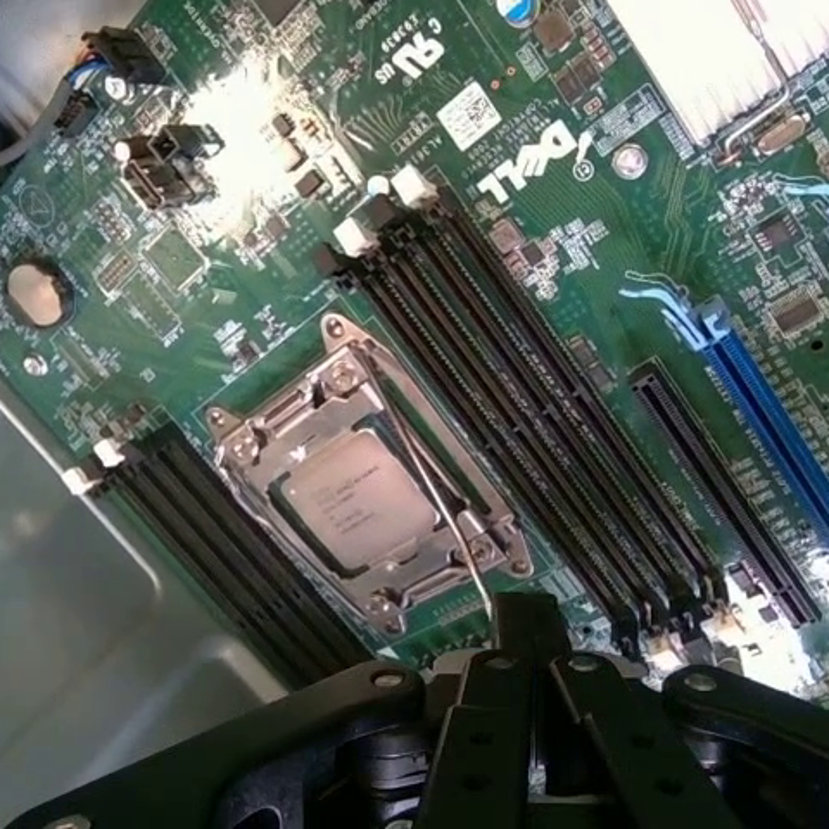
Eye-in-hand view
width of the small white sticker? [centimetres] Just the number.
1.2
